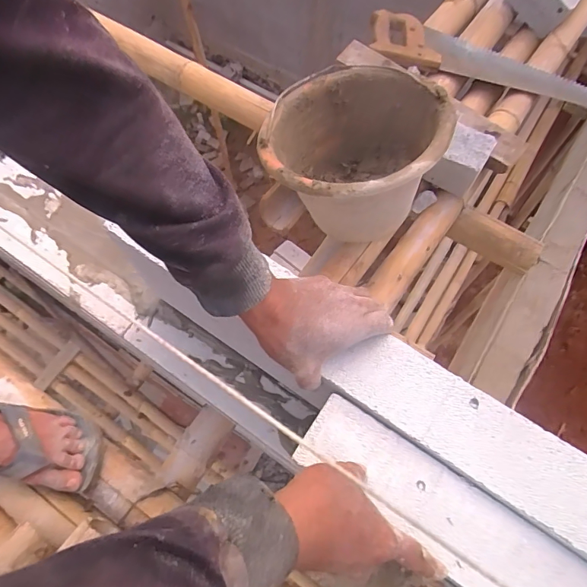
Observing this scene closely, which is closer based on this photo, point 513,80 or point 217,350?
point 217,350

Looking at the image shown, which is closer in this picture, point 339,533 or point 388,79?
point 339,533

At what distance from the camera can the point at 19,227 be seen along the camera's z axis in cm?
71.8

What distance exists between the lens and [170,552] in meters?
0.221

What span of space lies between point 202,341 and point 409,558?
1.328 ft

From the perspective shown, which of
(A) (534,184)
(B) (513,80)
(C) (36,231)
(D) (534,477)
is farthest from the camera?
(A) (534,184)

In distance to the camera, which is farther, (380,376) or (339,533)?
(380,376)

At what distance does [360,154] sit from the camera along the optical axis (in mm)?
681

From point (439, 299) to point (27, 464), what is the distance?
7.258 ft

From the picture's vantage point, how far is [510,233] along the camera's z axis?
28.34 inches

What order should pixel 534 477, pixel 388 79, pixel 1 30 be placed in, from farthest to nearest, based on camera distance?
pixel 388 79 > pixel 534 477 > pixel 1 30

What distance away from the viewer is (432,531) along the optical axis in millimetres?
357

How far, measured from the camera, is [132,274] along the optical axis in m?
0.669

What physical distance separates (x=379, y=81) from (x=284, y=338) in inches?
18.06

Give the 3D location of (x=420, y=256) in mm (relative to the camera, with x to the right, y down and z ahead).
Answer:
(198, -57, 662)

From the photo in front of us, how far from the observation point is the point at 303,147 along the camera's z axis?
68.5cm

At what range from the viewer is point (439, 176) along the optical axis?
0.678 metres

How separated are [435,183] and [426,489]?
493mm

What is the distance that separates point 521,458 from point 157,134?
384 mm

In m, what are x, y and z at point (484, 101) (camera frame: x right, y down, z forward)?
(0.366, -0.367, 0.815)

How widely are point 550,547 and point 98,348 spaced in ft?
7.915

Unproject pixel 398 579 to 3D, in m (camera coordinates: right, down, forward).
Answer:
(0.269, 0.735, 1.098)

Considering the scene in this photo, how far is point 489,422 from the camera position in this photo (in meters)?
0.378
